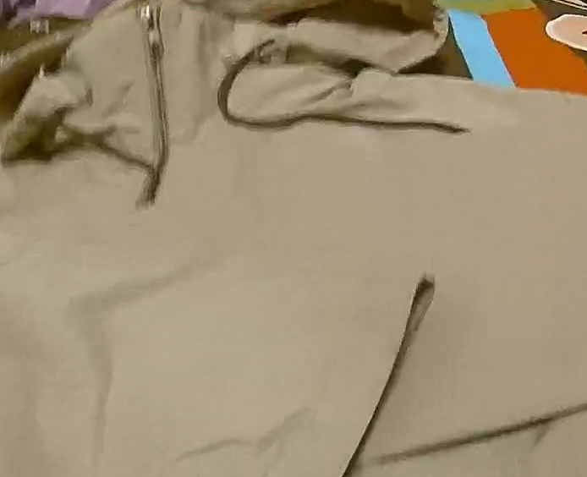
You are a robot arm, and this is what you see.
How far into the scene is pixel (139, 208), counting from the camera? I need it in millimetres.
That's 338 millimetres.
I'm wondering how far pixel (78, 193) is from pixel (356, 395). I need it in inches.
I'd say 9.8 inches.
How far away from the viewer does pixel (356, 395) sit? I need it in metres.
It's about 0.180 metres away.
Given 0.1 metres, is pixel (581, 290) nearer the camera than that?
no
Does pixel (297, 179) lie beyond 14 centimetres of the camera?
yes
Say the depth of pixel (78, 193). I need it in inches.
That's 14.5 inches.
